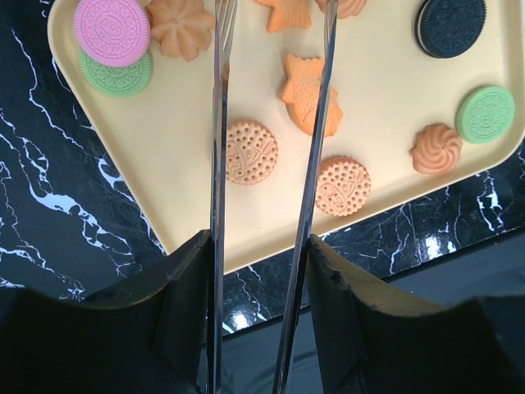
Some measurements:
If you scatter-plot the objects' pixel coordinates on matplotlib's default y-up axes without inverting them, which of the orange cookie at (343, 182) or the black round cookie at (449, 25) is plotted lower?
a) the black round cookie b) the orange cookie
-> a
Measured horizontally, which is nearer the left border of the photo: the black round cookie at (449, 25) or the fish-shaped cookie at (299, 94)?
a) the fish-shaped cookie b) the black round cookie
-> a
If this photo were flipped horizontally, would the black round cookie at (449, 25) appear on the left or right side of the gripper?
a) right b) left
-> b
Sweeping sideways from the photo's centre, which direction gets you to the tray at (396, 90) before you hit the edge, right or left?
a) right b) left
-> a
